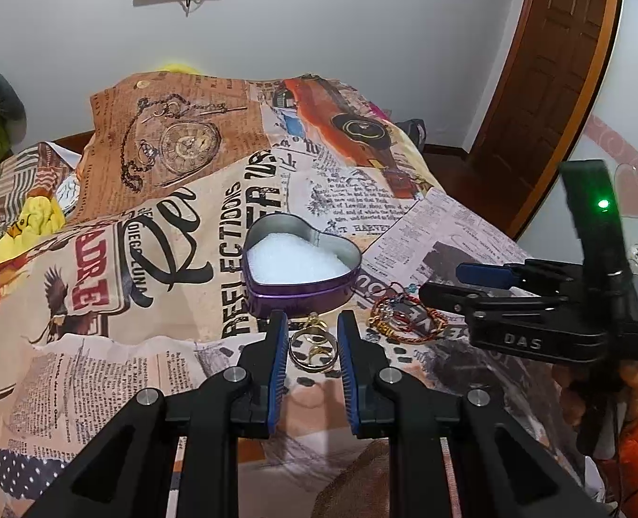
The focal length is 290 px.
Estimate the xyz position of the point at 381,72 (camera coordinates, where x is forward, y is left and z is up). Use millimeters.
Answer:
(1403, -366, 1078)

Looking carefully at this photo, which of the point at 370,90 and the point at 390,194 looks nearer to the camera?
the point at 390,194

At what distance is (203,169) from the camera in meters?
0.488

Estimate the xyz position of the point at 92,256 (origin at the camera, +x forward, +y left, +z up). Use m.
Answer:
(0.224, 0.226, -0.001)

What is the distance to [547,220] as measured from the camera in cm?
98.3

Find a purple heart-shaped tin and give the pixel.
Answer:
[302, 267]

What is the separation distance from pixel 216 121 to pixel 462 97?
6.317ft

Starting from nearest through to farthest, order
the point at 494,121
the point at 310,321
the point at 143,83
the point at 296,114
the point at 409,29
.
the point at 310,321, the point at 143,83, the point at 296,114, the point at 409,29, the point at 494,121

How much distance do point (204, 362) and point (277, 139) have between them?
16.65 inches

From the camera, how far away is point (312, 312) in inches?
8.82

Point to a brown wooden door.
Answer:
(549, 84)

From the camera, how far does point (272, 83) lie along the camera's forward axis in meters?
0.744

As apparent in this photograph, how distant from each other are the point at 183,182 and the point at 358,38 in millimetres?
1349

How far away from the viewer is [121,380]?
5.88 inches

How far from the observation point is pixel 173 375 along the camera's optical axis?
164 mm

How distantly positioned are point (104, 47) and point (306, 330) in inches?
59.50

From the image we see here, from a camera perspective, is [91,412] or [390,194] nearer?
[91,412]

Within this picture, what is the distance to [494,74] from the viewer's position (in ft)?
5.019

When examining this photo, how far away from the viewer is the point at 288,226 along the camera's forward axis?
0.272 m
